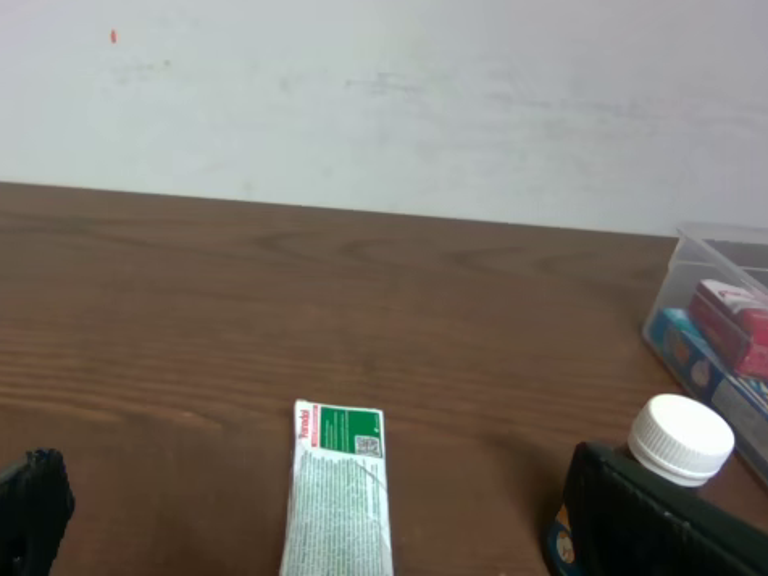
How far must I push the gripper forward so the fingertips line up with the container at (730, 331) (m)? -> 0.229 m forward.
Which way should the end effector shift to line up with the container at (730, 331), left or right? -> I'm going with right.
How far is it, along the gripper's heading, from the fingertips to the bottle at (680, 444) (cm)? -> 7.7 cm in the pointing direction.
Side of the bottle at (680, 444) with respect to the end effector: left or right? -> Right, no doubt.
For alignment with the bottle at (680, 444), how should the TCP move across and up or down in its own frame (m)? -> It's 0.139 m right and 0.065 m down.
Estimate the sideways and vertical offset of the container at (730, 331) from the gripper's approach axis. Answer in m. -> You'd move 0.284 m right and 0.108 m down.
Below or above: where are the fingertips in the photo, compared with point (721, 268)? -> In the photo, the fingertips are below point (721, 268).
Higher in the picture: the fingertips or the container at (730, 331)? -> The container at (730, 331) is higher in the picture.
